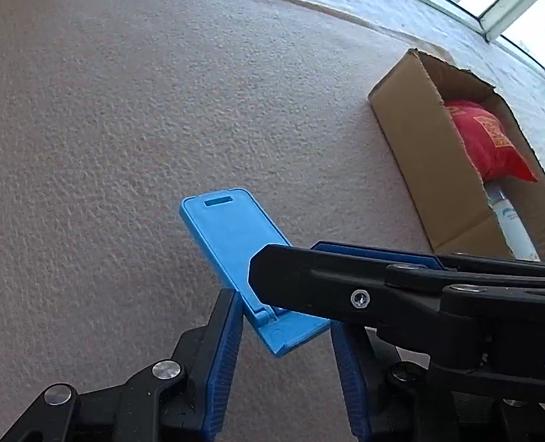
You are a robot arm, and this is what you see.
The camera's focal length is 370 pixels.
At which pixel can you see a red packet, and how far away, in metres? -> (489,139), 0.26 m
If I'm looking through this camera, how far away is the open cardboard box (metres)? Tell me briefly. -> It's about 0.26 m away.
